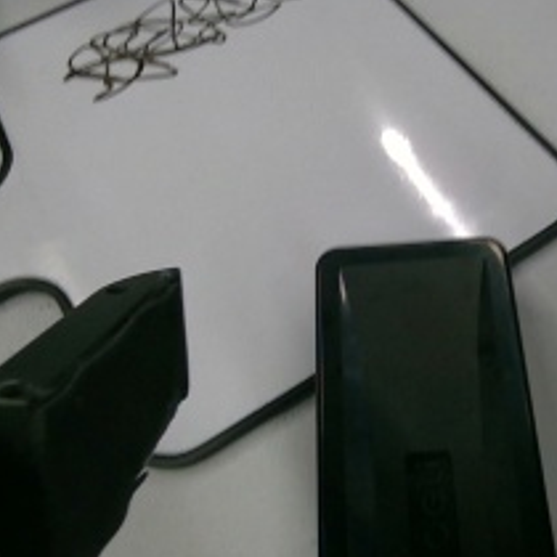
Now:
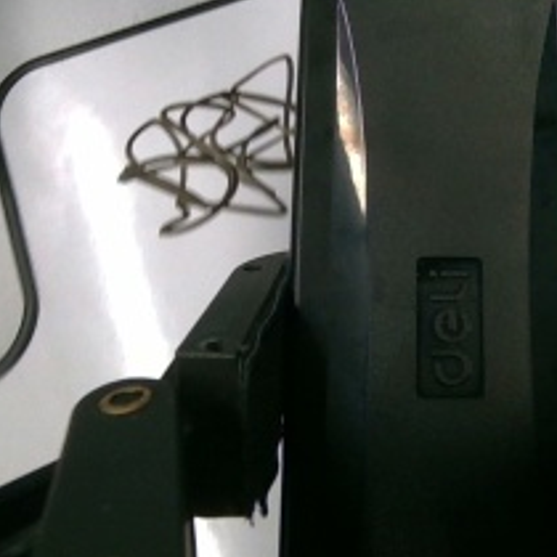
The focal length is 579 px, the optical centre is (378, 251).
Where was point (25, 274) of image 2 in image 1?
[3, 148]
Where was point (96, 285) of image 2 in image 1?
[53, 142]
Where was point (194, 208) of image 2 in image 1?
[117, 88]
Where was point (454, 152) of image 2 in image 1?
moved
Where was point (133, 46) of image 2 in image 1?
[69, 19]
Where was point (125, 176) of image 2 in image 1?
[69, 82]
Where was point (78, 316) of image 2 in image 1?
[41, 162]
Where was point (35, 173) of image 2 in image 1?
[7, 95]
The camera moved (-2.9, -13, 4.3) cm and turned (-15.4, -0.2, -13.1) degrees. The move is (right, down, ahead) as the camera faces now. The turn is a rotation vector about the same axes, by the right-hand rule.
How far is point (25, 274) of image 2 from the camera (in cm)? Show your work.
Same point in image 1: (3, 148)
Lens distortion: small
With the camera's turn undone = (3, 148) rotated by (15.4, 0.2, 13.1) degrees = (19, -119)
Shift in y = -119 - 274 = -393 px
Pixels from centre = -119 - 251 = -370 px
Depth = (focal length * move down - pixels from centre * move ahead) / shift = (579 * (-13) - (-370) * 4.3) / (-393) = (-7527 - (-1591)) / (-393) = -5936 / (-393) = 15.1 cm
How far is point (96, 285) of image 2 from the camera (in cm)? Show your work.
Same point in image 1: (53, 142)
Lens distortion: small
With the camera's turn undone = (53, 142) rotated by (15.4, 0.2, 13.1) degrees = (75, -113)
Shift in y = -113 - 285 = -398 px
Pixels from centre = -113 - 251 = -364 px
Depth = (focal length * move down - pixels from centre * move ahead) / shift = (579 * (-13) - (-364) * 4.3) / (-398) = (-7527 - (-1565.2)) / (-398) = -5961.8 / (-398) = 15.0 cm
